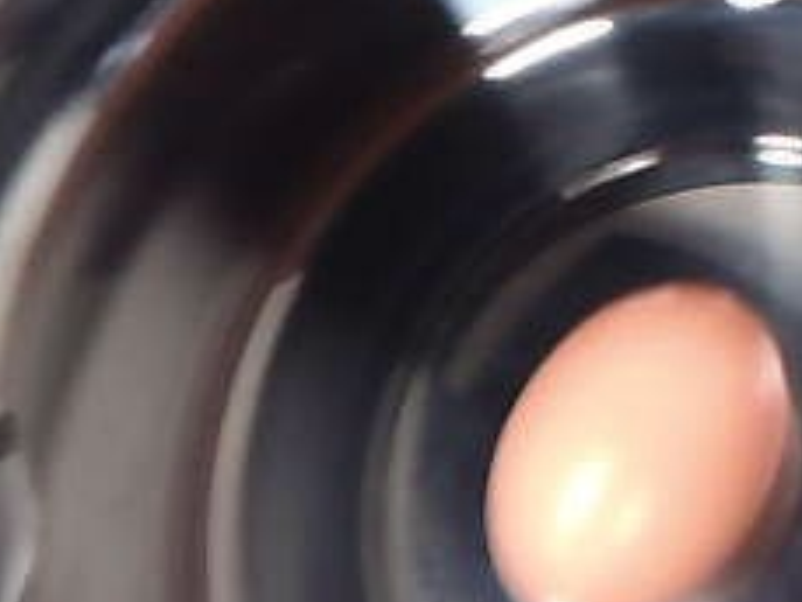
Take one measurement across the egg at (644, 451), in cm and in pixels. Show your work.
True size ≈ 5.0 cm
Opposite edges: (495, 451), (800, 451)
Size in pixels = 800 - 495 = 305 px
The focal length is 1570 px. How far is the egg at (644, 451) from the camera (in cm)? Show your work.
Distance = focal length * true size / size in pixels = 1570 * 5.0 / 305 = 25.7 cm
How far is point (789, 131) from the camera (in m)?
0.307
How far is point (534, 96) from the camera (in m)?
0.297
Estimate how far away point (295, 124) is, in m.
0.275
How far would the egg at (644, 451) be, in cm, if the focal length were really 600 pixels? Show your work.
Distance = focal length * true size / size in pixels = 600 * 5.0 / 305 = 9.8 cm
